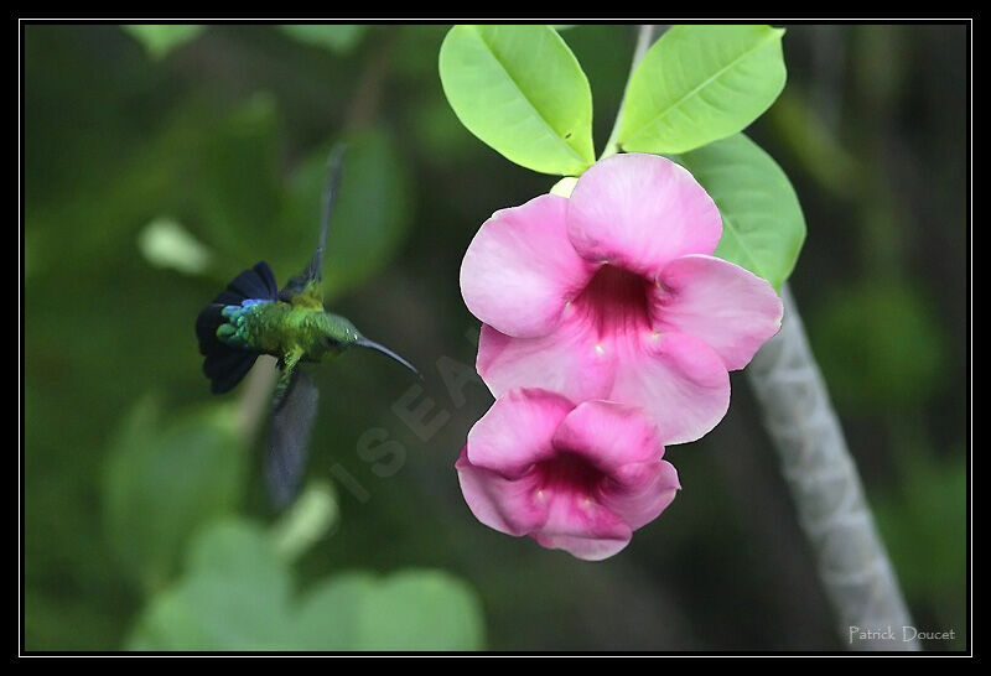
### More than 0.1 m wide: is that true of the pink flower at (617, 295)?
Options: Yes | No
No

